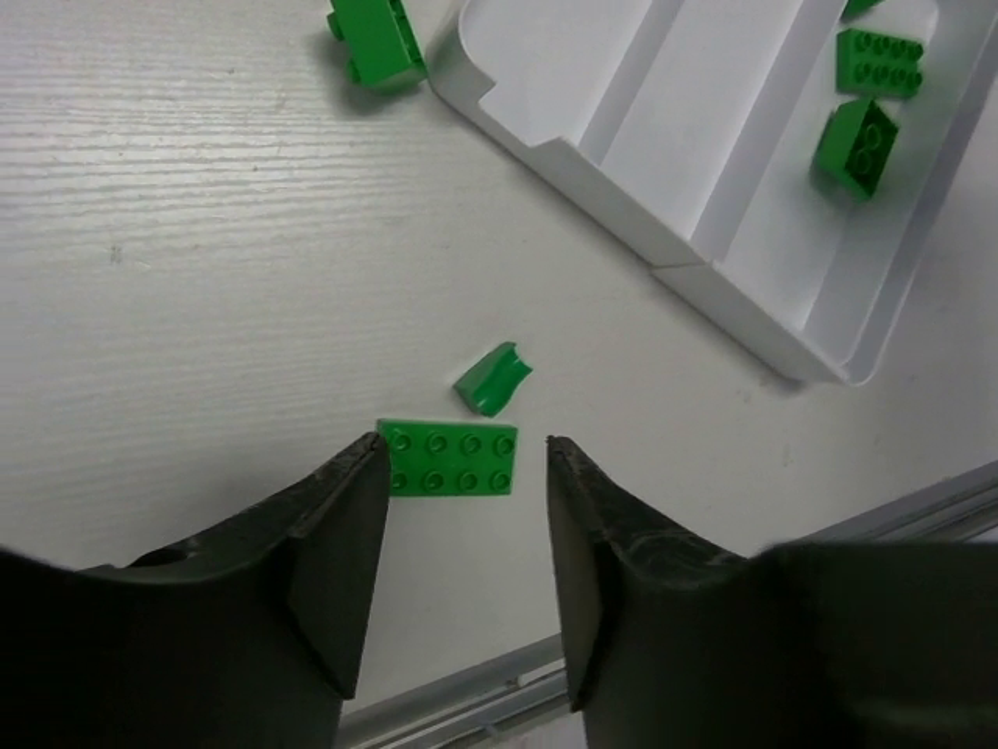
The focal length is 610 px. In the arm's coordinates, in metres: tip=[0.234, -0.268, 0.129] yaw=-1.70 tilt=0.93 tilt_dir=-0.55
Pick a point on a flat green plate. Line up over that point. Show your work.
Flat green plate: at (449, 461)
Going straight down, the gripper lands at: (340, 405)
Offset right in the image: about 0.045 m
Offset up in the image: about -0.025 m
Image right, in the arm's axes = (cos(yaw), sin(yaw)) = (cos(-1.70), sin(-1.70)) = (-0.129, -0.992)
Image up, in the arm's axes = (-sin(yaw), cos(yaw)) = (0.992, -0.129)
Move = offset right * image right + offset up * image up = 0.045 * (-0.129, -0.992) + (-0.025) * (0.992, -0.129) = (-0.031, -0.041) m
New position = tip + move = (0.234, -0.268) + (-0.031, -0.041) = (0.203, -0.309) m
Distance to move = sqrt((-0.031)^2 + (-0.041)^2) = 0.051 m
Lined up before the move (within 0.02 m)? 0.051 >= 0.02, so no
